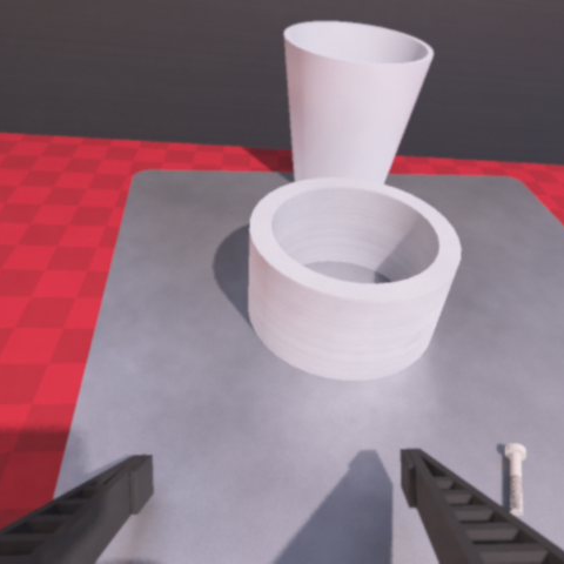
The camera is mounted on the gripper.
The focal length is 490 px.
To be in line with the cup, the fingertips should slide 3.2 centimeters to the right.
The horizontal offset in the image from the tool tip to the roll of tape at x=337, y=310 is 2.2 centimeters to the right.
In the wrist camera view, aligning the jaws with the bolt takes a move of 8.8 centimeters to the right and 0.8 centimeters down.
In the photo, the spot at x=418, y=195 is found to the right of the gripper.
